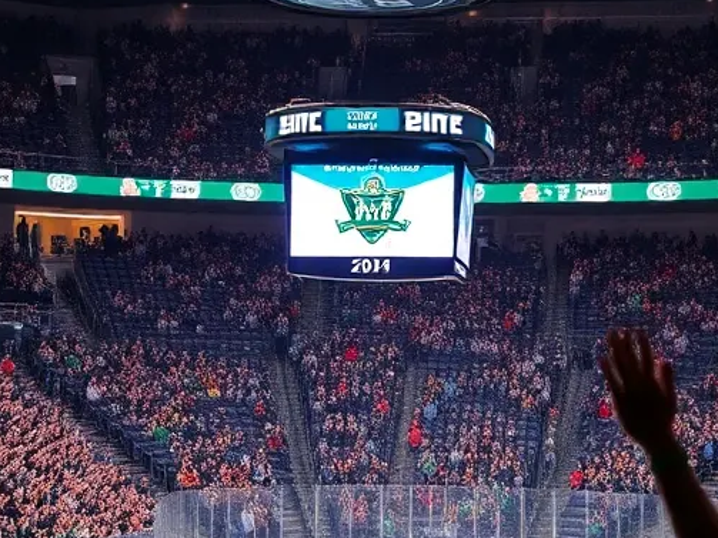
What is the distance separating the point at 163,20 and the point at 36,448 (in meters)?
21.2

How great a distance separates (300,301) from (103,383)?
28.2ft

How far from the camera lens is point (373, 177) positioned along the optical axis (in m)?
34.6

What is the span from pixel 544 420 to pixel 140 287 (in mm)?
12865

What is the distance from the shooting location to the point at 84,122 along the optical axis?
46887 mm

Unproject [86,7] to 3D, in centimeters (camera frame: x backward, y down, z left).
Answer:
(-4897, -836, 876)

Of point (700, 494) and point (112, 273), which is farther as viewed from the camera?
point (112, 273)

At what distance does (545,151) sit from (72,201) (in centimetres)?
1456

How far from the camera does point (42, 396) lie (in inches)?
1519

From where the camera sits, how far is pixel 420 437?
41869 mm

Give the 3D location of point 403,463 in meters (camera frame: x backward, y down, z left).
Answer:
(-42.04, 5.46, -1.24)

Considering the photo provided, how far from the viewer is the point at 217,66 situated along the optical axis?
159ft

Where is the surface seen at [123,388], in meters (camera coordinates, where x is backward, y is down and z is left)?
(-40.80, 3.27, 6.42)

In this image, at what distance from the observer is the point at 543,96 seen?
47816mm

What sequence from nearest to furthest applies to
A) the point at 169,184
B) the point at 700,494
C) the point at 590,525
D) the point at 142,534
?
the point at 700,494 < the point at 142,534 < the point at 590,525 < the point at 169,184

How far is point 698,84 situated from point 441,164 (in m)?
14.8

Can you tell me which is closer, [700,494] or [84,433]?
[700,494]

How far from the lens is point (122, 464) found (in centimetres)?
3867

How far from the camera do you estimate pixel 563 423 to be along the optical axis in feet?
138

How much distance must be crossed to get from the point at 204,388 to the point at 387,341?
6.06 metres

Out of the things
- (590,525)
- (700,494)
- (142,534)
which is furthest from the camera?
(590,525)

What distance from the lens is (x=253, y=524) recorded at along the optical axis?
37.3m

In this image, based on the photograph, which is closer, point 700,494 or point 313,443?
point 700,494
